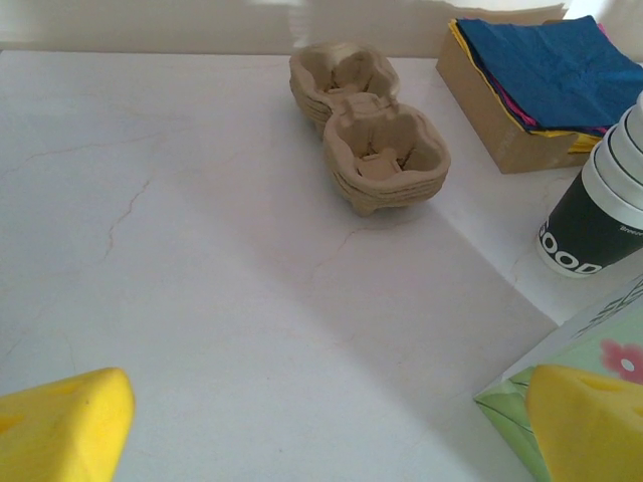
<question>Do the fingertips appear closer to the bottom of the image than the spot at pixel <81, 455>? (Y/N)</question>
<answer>N</answer>
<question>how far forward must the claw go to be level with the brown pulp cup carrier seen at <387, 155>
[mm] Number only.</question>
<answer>328</answer>
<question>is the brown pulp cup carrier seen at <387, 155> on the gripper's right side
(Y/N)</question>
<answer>Y</answer>
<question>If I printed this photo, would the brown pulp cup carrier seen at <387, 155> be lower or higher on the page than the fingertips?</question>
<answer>higher</answer>
